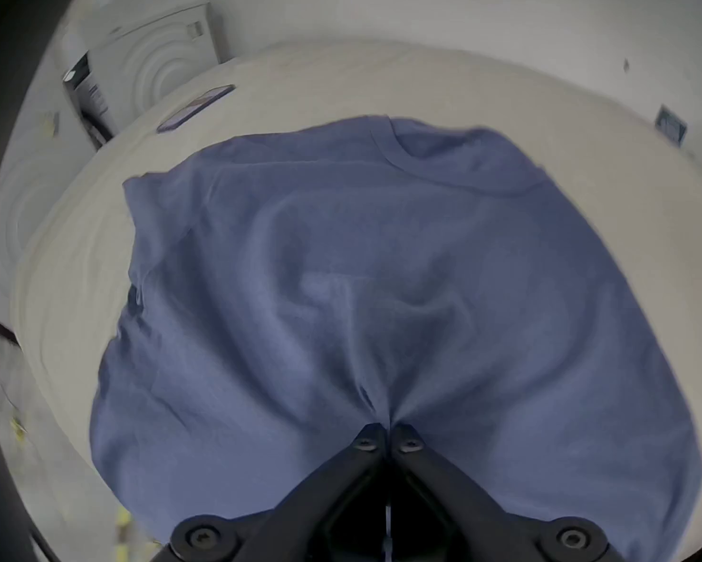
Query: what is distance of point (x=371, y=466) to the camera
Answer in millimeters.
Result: That's 73 mm.
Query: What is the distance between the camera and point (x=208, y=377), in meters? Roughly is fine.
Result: I'd say 0.15 m.
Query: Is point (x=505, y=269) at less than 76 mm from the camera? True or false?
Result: False
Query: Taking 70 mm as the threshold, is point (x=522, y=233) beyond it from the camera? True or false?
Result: True
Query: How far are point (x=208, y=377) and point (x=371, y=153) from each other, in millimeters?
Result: That's roughly 203 mm.
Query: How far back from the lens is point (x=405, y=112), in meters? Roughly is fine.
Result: Close to 0.29 m.
